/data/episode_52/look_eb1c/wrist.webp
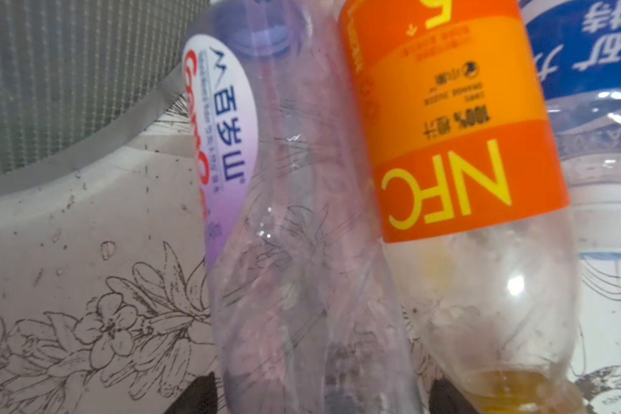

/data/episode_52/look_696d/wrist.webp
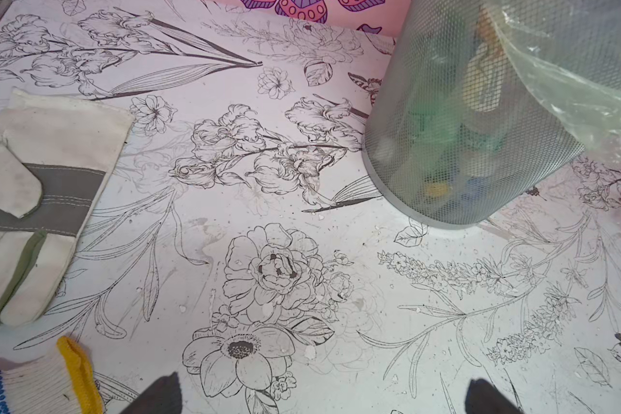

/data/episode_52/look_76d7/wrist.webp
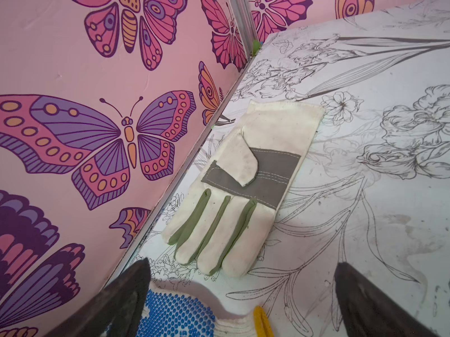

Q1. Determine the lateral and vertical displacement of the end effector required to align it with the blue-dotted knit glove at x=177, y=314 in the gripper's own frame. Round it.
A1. Left 6 cm, then down 11 cm

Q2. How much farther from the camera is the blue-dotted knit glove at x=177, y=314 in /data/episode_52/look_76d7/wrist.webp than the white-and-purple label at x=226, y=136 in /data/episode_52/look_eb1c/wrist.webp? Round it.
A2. 9 cm

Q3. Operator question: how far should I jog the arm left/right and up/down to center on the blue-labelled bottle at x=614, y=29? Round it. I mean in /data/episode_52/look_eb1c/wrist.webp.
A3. Right 9 cm, then up 9 cm

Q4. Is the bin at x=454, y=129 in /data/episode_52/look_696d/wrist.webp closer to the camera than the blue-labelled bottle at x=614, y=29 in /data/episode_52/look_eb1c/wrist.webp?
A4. No

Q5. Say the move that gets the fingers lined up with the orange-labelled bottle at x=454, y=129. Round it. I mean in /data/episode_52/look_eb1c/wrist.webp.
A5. Right 3 cm, then up 7 cm

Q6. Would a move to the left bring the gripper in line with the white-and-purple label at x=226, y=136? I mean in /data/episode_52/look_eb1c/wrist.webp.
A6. Yes

